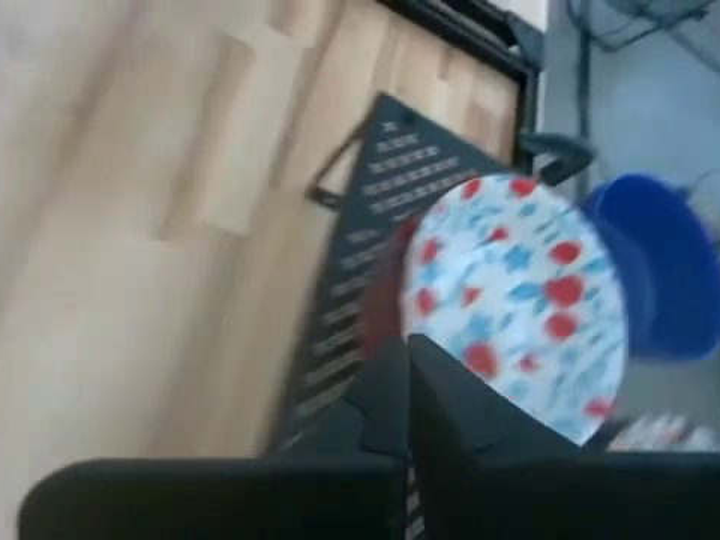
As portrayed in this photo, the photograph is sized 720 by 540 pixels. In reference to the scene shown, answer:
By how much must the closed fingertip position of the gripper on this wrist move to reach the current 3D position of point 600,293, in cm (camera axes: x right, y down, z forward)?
(9.4, -0.9, 10.3)

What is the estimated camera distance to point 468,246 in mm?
193

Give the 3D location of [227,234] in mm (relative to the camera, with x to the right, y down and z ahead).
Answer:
(-102, -27, 376)

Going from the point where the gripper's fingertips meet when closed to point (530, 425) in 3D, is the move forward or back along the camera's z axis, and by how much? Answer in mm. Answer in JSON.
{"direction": "back", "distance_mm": 43}

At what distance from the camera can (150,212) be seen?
35.5 centimetres

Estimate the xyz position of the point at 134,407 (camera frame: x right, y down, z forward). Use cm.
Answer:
(-14.7, 9.0, 31.7)

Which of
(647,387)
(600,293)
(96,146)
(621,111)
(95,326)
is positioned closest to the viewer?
(600,293)

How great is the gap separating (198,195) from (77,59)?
0.434 feet

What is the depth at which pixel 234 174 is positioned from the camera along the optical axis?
39.2 cm

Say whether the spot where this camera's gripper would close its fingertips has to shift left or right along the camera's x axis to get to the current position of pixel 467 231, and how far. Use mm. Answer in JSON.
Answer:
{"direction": "right", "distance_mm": 32}

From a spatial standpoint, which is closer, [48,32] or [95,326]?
[95,326]

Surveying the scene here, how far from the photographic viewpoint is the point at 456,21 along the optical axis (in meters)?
0.538

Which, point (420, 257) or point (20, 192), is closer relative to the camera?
point (420, 257)

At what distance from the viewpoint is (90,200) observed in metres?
0.339

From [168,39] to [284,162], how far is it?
135 millimetres

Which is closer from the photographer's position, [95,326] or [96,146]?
[95,326]

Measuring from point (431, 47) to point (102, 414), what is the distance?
46.8cm

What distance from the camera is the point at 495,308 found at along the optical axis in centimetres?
19.2

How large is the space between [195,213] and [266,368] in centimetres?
12.8

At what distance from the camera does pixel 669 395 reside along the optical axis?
196.1cm

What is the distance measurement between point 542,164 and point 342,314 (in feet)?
1.255

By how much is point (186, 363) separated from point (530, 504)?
325mm

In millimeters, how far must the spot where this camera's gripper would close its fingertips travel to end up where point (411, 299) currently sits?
67

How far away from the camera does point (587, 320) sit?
207mm

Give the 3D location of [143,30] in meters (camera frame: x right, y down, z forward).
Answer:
(-0.173, -0.191, 0.389)

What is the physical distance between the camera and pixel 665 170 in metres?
2.278

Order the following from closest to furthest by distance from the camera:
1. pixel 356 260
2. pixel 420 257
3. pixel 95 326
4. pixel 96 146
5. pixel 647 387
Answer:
pixel 420 257 < pixel 356 260 < pixel 95 326 < pixel 96 146 < pixel 647 387
